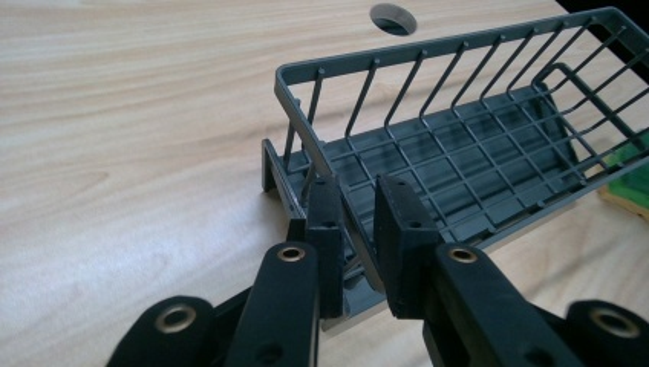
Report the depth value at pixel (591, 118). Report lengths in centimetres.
It's 32.1 cm away.
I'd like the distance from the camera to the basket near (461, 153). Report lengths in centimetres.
Estimated at 23.1 cm.
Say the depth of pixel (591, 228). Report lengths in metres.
About 0.254 m.
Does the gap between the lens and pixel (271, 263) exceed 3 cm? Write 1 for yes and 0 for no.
1
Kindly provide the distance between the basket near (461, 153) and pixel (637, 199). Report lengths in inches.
Somewhere around 6.2 in.
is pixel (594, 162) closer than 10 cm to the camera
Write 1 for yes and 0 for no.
0
